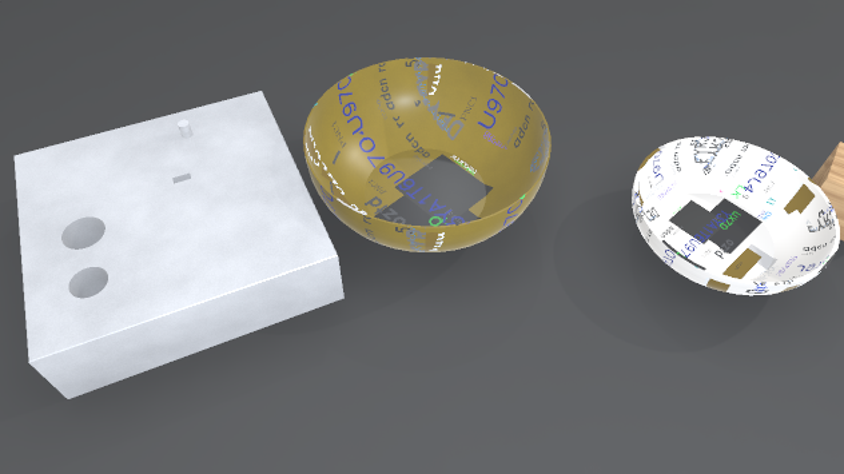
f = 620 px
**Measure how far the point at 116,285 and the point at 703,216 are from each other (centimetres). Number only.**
34.8

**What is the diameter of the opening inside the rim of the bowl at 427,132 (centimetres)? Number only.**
14.5

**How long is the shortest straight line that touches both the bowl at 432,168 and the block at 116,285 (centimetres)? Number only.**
0.5

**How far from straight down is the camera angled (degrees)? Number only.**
38

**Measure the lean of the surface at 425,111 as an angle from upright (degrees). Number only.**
41

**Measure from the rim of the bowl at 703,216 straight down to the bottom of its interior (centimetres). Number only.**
3.0

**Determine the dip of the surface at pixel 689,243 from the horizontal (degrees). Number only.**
0

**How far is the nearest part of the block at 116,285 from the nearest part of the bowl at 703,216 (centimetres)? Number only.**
17.6

